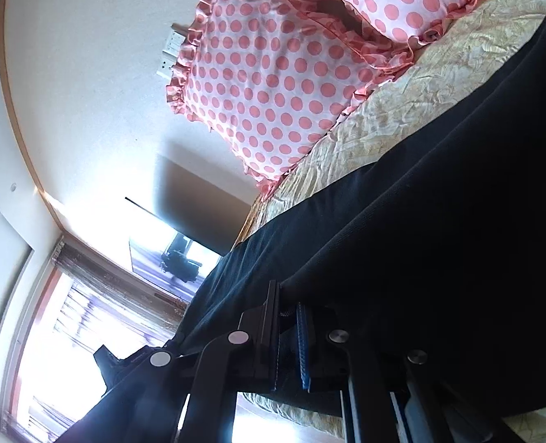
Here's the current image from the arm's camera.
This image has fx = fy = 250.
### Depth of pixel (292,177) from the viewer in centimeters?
56.3 centimeters

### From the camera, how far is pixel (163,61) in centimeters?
58.8 centimeters

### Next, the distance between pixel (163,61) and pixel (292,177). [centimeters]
52.9 centimeters

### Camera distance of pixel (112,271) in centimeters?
290.7 centimeters

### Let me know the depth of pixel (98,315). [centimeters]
281.2 centimeters

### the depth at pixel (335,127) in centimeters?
46.3 centimeters

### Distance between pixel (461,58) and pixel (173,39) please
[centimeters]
67.5 centimeters

